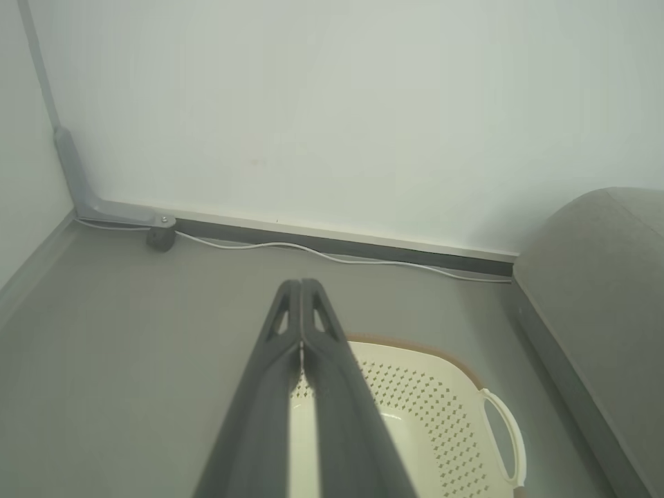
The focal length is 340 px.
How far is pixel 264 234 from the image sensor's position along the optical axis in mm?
836

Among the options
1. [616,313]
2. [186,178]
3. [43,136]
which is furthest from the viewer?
[186,178]

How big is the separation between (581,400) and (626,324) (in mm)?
155

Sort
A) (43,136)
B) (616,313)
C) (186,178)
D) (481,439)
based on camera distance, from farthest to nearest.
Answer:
(186,178), (43,136), (616,313), (481,439)

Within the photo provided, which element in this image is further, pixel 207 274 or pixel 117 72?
pixel 207 274

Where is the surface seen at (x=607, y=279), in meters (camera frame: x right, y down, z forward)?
(0.437, 0.049, 0.547)

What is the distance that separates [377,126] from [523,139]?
303 millimetres

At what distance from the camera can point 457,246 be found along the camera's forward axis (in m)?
0.90

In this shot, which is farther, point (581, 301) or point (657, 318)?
point (581, 301)

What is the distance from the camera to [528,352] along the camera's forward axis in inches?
29.42

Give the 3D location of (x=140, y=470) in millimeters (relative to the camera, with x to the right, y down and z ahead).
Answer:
(-266, 310, 429)

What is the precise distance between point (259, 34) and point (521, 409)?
0.82m

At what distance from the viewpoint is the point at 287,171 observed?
0.74 meters

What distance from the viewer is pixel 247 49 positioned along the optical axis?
0.59 metres

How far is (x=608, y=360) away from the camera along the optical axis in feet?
1.70

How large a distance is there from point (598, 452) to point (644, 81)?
2.178ft

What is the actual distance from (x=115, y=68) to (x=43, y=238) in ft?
1.16

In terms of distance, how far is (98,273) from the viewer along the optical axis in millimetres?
678

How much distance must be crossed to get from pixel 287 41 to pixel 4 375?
28.73 inches

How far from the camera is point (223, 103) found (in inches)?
25.24

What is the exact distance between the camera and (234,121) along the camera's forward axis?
2.180 feet

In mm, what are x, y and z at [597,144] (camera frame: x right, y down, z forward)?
(552, -216, 726)

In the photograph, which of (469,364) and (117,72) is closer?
(117,72)
